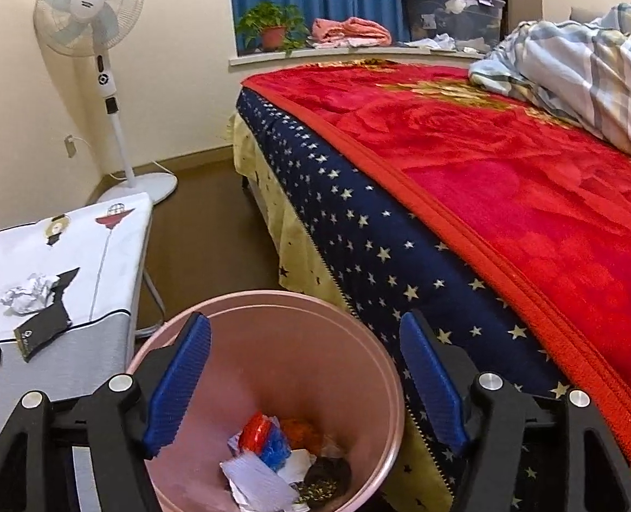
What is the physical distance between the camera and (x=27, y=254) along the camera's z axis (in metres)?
0.427

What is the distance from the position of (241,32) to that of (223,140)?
1.997ft

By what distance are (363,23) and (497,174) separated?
5.396 ft

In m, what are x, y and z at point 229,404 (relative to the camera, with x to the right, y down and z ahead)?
(-0.115, 0.204, 0.413)

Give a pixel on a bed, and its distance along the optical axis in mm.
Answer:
[549, 231], 181 mm

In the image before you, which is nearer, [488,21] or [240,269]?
[240,269]

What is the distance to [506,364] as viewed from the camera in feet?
0.465

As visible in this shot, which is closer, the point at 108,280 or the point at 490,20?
the point at 108,280

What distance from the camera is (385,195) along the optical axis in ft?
0.876

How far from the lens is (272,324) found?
35.8 cm

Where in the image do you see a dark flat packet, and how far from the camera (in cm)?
[42, 332], 29.2 cm

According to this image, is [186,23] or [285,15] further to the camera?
[285,15]

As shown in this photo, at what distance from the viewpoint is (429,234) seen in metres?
0.221

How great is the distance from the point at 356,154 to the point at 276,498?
16.38 inches

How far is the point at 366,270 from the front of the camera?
27.2 centimetres

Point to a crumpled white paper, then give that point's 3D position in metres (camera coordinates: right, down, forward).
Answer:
(29,294), at (-0.376, 0.058, 0.317)

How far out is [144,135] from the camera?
4.467ft

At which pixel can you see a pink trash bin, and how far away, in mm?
(359, 340), 309 mm

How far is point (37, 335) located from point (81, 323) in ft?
0.228

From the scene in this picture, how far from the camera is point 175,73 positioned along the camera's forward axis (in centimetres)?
125.2

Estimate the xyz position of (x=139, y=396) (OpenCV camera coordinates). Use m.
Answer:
(-0.043, 0.035, 0.068)
